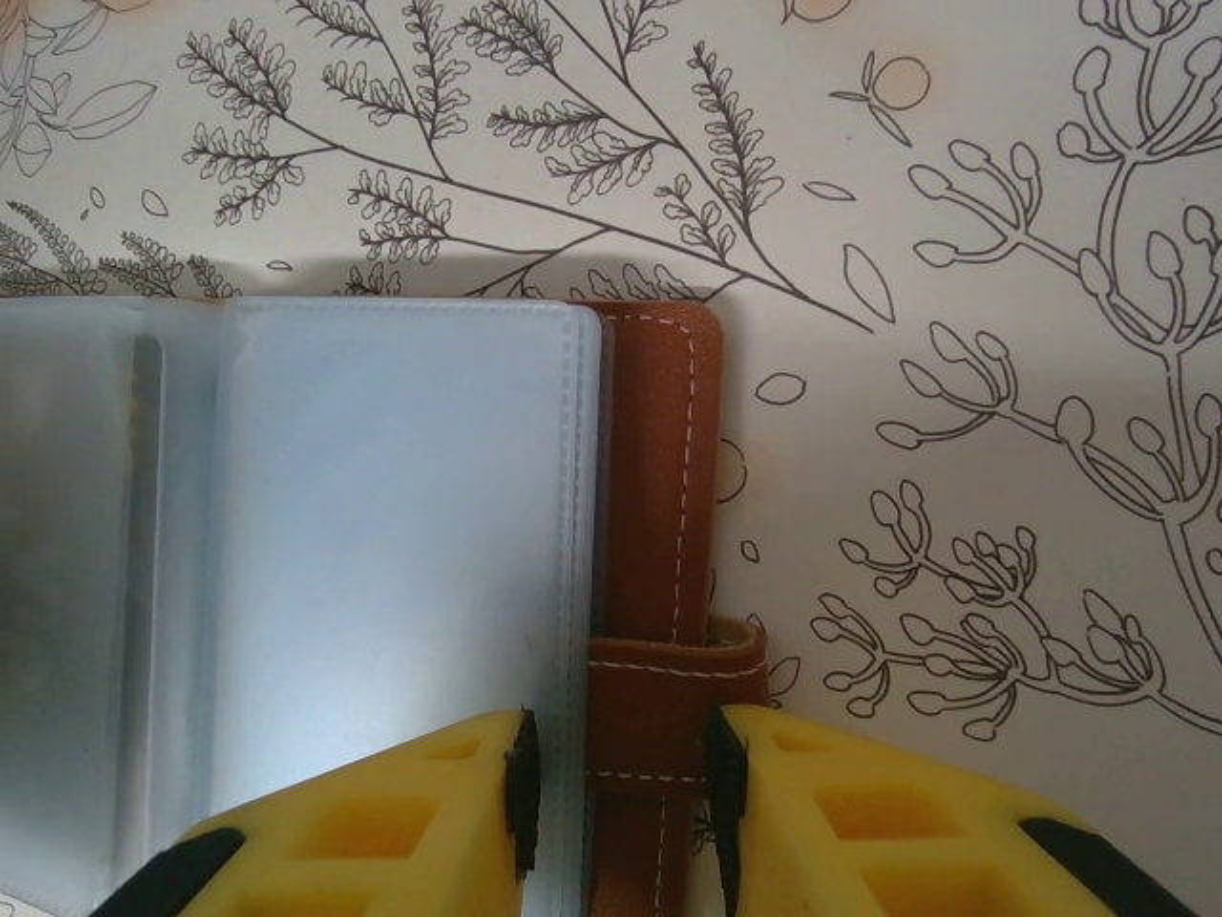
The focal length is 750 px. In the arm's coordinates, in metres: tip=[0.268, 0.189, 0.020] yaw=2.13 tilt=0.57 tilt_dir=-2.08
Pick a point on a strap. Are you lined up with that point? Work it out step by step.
Strap: pixel (678, 660)
Going straight down, the gripper lands at: (626, 742)
Error right in the picture ≈ 0.007 m
Error up in the picture ≈ 0.011 m
Picture right, in the arm's axes = (cos(yaw), sin(yaw)) = (cos(2.13), sin(2.13)) = (-0.531, 0.848)
Picture up, in the arm's axes = (-sin(yaw), cos(yaw)) = (-0.848, -0.531)
Move = error right · picture right + error up · picture up = 0.007 · (-0.531, 0.848) + 0.011 · (-0.848, -0.531) = (-0.013, 0.000) m
New position = tip + move = (0.268, 0.189) + (-0.013, 0.000) = (0.255, 0.189) m
Length of the move = √((-0.013)² + 0.000²) = 0.013 m
Lined up (within 0.02 m)? 0.013 < 0.02, so yes
